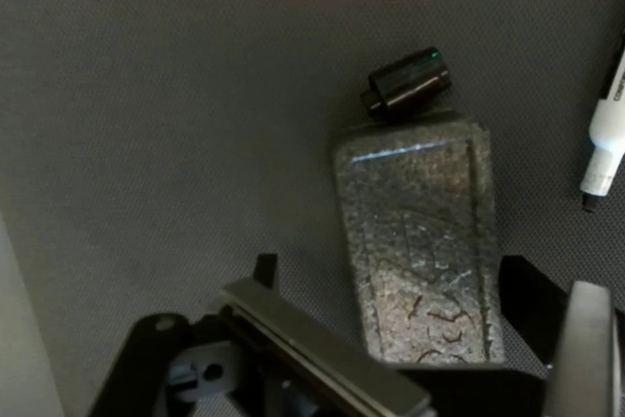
Prompt: A curtain is lowered over the photo from its top edge. Which of the black cap @ <410, 81> or the worn grey eraser-like block @ <418, 231> gets covered first?
Response: the black cap

Prompt: To remove the black cap @ <410, 81> from the shot by discarding one half, right or left, which half goes?
Response: right

